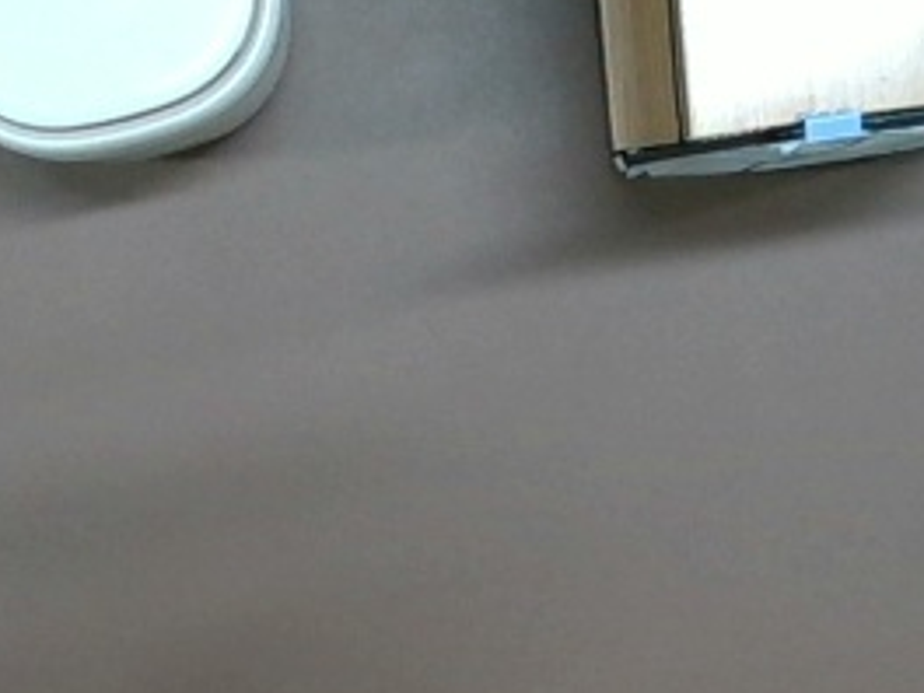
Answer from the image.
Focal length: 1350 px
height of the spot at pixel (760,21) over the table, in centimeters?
Its height is 17 cm.
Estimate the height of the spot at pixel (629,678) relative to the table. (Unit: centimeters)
Its height is 0 cm.
